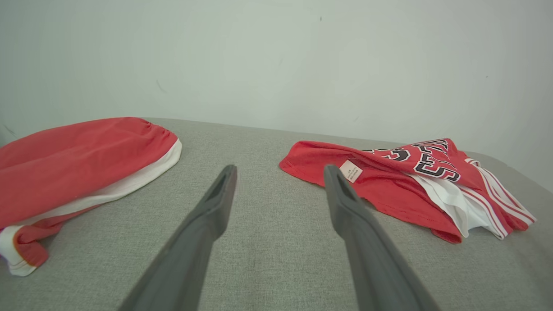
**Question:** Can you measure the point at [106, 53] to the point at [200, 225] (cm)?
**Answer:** Approximately 65.9 cm

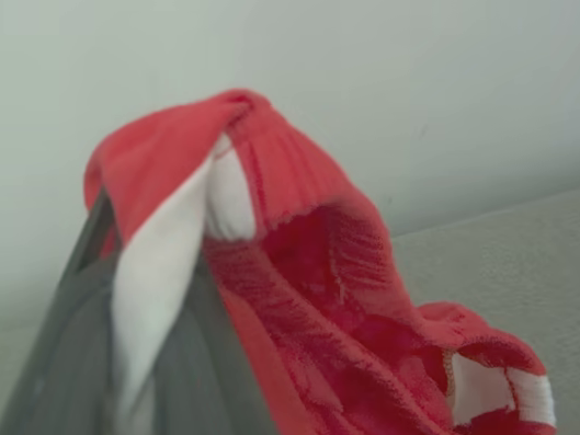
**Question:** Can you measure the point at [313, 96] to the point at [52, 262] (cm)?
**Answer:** Approximately 31.2 cm

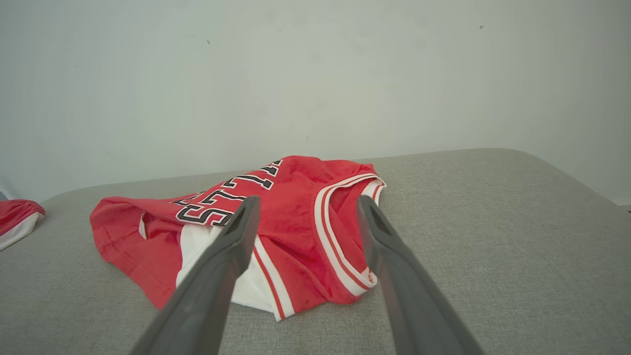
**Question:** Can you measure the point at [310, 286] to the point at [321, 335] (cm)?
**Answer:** Approximately 3.7 cm

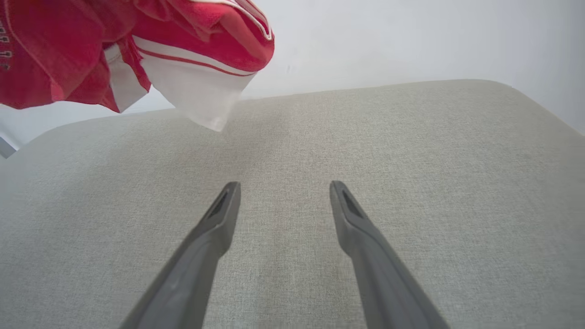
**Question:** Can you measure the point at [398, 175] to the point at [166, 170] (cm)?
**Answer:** Approximately 28.4 cm

